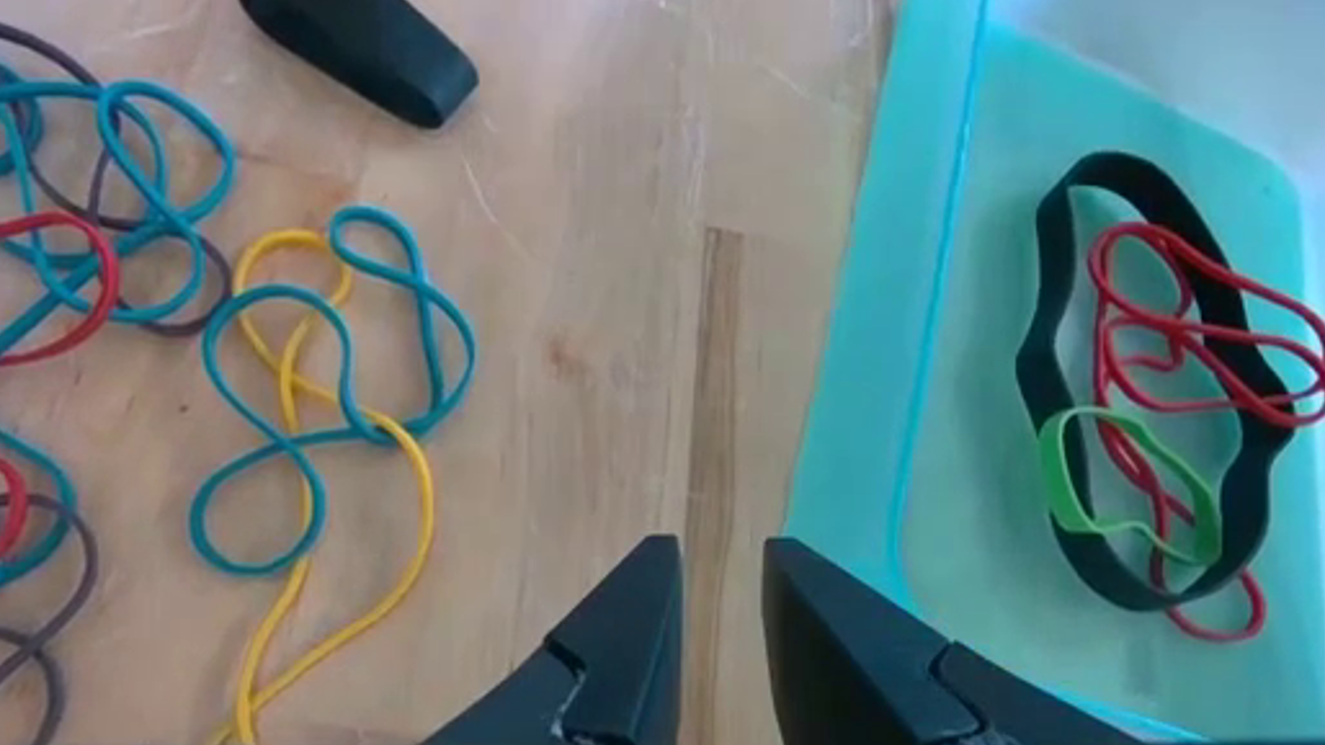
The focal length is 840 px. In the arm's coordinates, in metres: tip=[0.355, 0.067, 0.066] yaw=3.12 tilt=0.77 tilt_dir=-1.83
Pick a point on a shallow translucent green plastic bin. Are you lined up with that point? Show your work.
Shallow translucent green plastic bin: pixel (1292, 86)
Going straight down, the gripper lands at: (627, 657)
Gap right in the picture ≈ 0.229 m
Gap up in the picture ≈ 0.199 m
Picture right, in the arm's axes = (cos(yaw), sin(yaw)) = (cos(3.12), sin(3.12)) = (-1.000, 0.022)
Picture up, in the arm's axes = (-sin(yaw), cos(yaw)) = (-0.022, -1.000)
Move = gap right · picture right + gap up · picture up = 0.229 · (-1.000, 0.022) + 0.199 · (-0.022, -1.000) = (-0.233, -0.194) m
Goal = tip + move = (0.355, 0.067) + (-0.233, -0.194) = (0.122, -0.127) m
Length of the move = √((-0.233)² + (-0.194)²) = 0.303 m
Lined up (within 0.02 m)? 0.303 ≥ 0.02, so no
